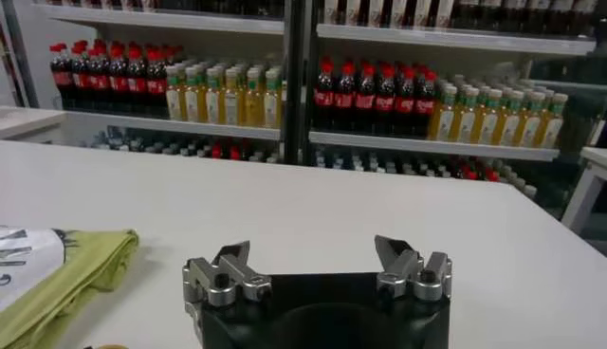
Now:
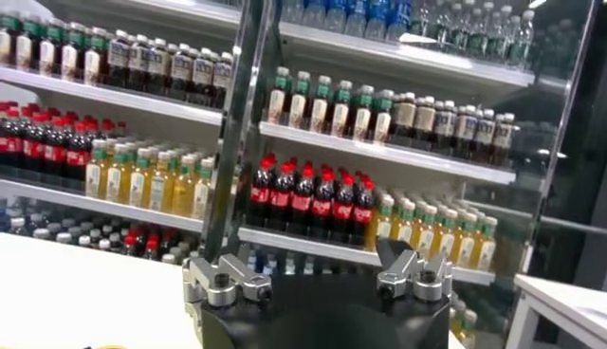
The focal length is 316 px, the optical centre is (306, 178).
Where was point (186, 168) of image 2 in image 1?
[253, 82]
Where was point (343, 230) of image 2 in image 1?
[406, 123]
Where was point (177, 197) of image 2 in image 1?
[249, 111]
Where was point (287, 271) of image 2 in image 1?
[355, 165]
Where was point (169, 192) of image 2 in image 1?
[241, 107]
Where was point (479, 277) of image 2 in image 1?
[542, 154]
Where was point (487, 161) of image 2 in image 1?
[563, 32]
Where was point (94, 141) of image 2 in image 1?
[166, 68]
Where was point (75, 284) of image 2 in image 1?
[225, 183]
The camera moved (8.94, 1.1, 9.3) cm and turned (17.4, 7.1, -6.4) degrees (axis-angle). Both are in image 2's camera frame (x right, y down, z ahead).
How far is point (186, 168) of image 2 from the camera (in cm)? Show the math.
Same point in image 1: (253, 82)
Lens distortion: small
Corrected for the turn = (253, 82) rotated by (-17.4, -7.1, 6.4) degrees = (221, 172)
Parallax in x = 221 - 186 = 35 px
Pixels from centre = 221 - 306 = -85 px
Depth = (focal length * move right - pixels from centre * move ahead) / parallax = (316 * 8.94 - (-85) * 9.3) / 35 = (2825.04 - (-790.5)) / 35 = 3615.54 / 35 = 103.3 cm
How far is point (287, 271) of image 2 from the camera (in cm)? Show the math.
Same point in image 1: (355, 165)
Lens distortion: small
Corrected for the turn = (355, 165) rotated by (-17.4, -7.1, 6.4) degrees = (312, 266)
Parallax in x = 312 - 287 = 25 px
Pixels from centre = 312 - 306 = 6 px
Depth = (focal length * move right - pixels from centre * move ahead) / parallax = (316 * 8.94 - 6 * 9.3) / 25 = (2825.04 - 55.8) / 25 = 2769.24 / 25 = 110.8 cm
